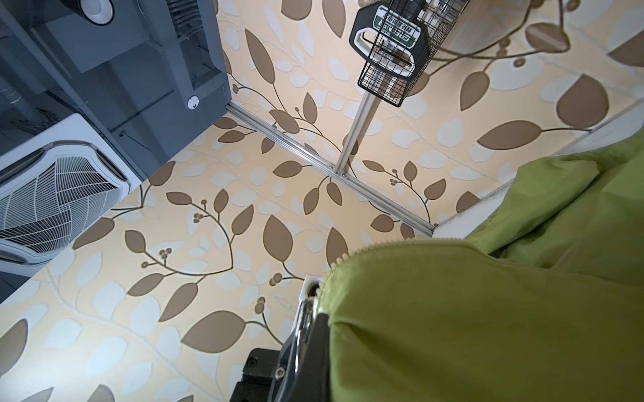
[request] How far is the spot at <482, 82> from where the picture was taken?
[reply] About 0.471 m.
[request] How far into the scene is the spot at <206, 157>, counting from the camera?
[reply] About 0.825 m.
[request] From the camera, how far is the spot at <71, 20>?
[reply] About 1.380 m.
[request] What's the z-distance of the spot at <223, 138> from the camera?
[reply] About 0.879 m.
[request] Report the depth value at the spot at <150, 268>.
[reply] About 0.631 m.
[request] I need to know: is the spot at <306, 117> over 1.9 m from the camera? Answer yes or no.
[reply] No.
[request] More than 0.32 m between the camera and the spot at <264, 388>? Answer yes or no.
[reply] No.
